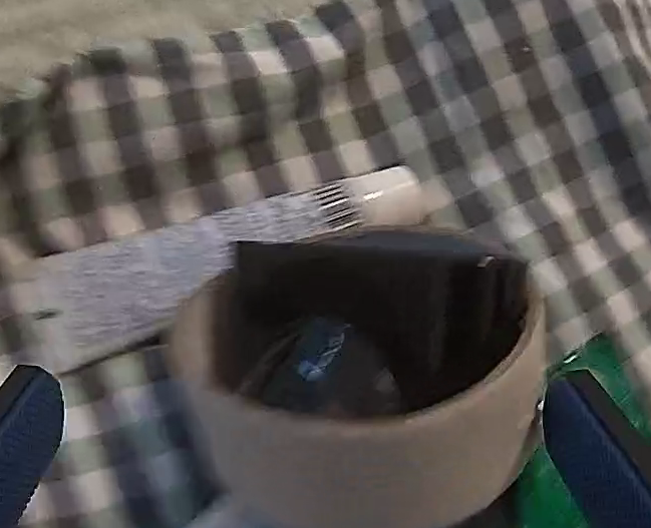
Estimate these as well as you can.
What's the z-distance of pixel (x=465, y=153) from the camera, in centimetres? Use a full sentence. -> The distance between the camera and pixel (x=465, y=153) comes out to 18.8 cm.
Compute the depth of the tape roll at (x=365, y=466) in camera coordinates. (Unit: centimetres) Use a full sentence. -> The distance between the lens and the tape roll at (x=365, y=466) is 9.7 cm.
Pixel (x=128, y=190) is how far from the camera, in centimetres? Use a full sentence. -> From the lens, pixel (x=128, y=190) is about 17.0 cm away.
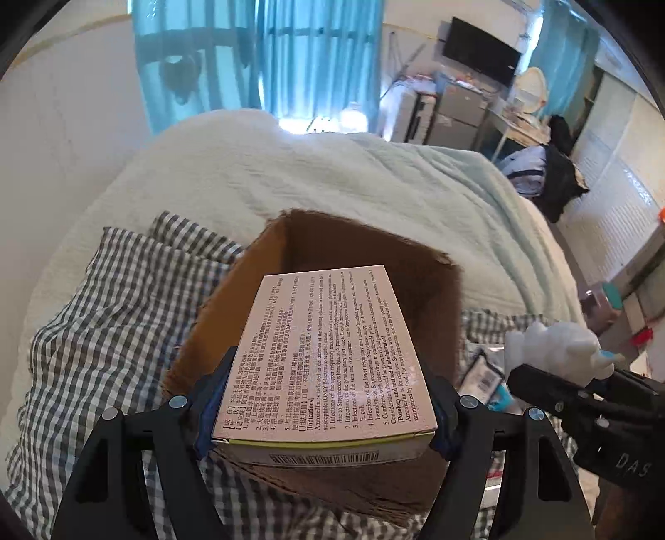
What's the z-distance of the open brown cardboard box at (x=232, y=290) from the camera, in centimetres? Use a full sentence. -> The distance between the camera and the open brown cardboard box at (x=232, y=290) comes out to 23.4 cm.
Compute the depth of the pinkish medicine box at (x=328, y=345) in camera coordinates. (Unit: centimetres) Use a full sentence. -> The distance between the lens and the pinkish medicine box at (x=328, y=345) is 10.2 cm.
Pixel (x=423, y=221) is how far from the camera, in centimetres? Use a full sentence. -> From the lens, pixel (x=423, y=221) is about 47.0 cm away.
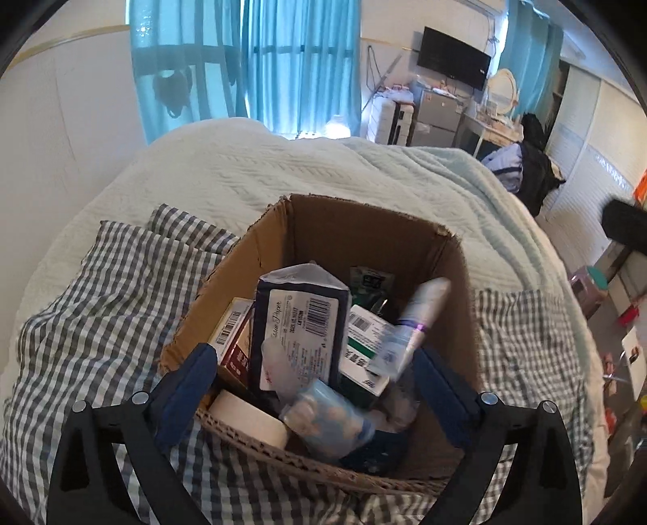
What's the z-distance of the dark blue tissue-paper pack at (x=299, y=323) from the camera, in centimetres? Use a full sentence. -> The distance between the camera and the dark blue tissue-paper pack at (x=299, y=323) comes out to 20.9 cm.
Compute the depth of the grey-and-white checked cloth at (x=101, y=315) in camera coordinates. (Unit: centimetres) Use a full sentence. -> The distance between the lens and the grey-and-white checked cloth at (x=101, y=315) is 22.5 cm.
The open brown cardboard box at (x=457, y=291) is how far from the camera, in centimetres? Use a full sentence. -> From the lens, the open brown cardboard box at (x=457, y=291) is about 22.5 cm away.
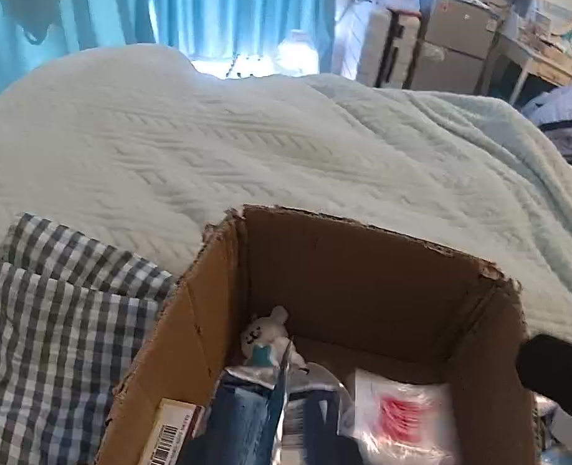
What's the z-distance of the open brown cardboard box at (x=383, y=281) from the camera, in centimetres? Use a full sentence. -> The distance between the camera and the open brown cardboard box at (x=383, y=281) comes out to 29.2 cm.
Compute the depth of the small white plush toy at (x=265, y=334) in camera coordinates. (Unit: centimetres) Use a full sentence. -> The distance between the lens and the small white plush toy at (x=265, y=334) is 31.3 cm.
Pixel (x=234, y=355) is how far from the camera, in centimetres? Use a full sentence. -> From the lens, pixel (x=234, y=355) is about 32.9 cm away.
